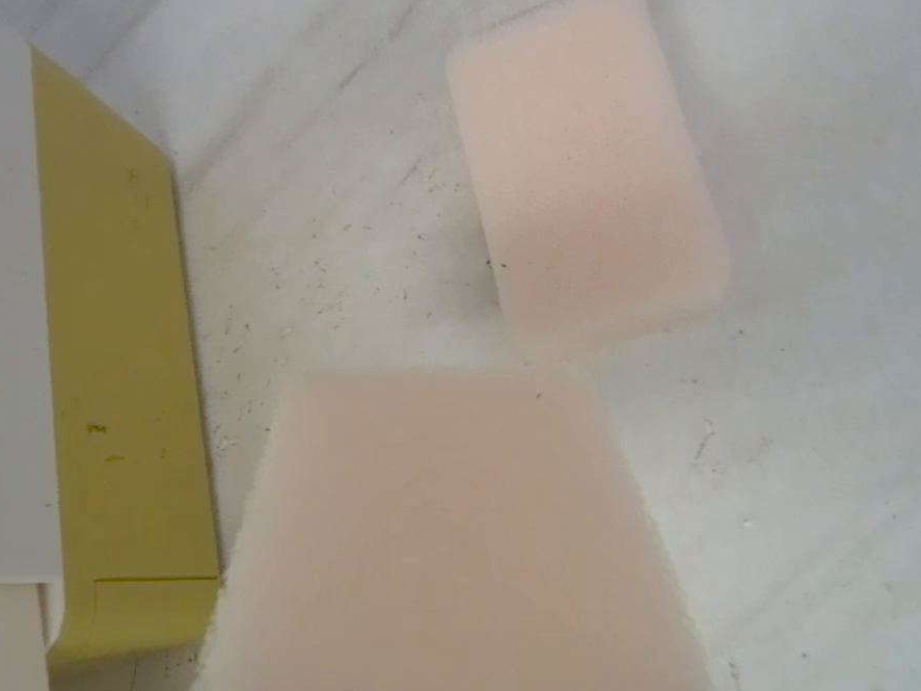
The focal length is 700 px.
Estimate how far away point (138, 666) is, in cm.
26.5
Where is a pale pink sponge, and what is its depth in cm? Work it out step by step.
Location: (604, 235)
Edges: (528, 14), (632, 333)
Apparent size = √((632 - 528)² + (333 - 14)²) = 336 px
Real size ≈ 11.4 cm
Depth = focal length × real size / apparent size = 700 × 11.4 / 336 = 23.8 cm
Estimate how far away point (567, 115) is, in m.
0.24
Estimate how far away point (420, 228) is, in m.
0.27
